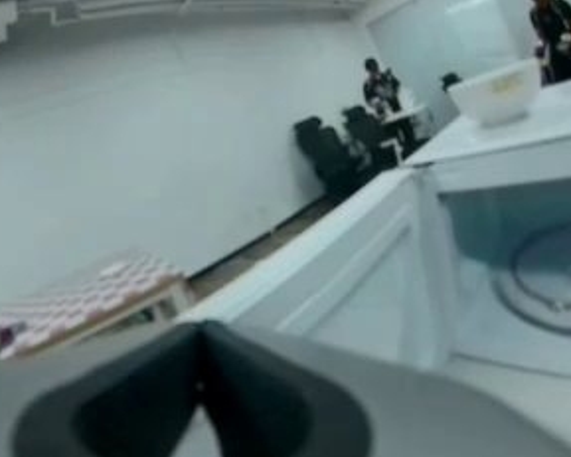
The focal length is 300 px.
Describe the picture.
A tilted wrist-camera view shows a gripper by an open white microwave with a bowl on top, with a checked table to the left and people and dark chairs in the background.
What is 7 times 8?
Seven times eight is 56.
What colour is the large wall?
White
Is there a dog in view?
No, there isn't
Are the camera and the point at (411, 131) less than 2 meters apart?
no
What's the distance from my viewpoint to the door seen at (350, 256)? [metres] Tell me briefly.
Maybe 0.25 meters.
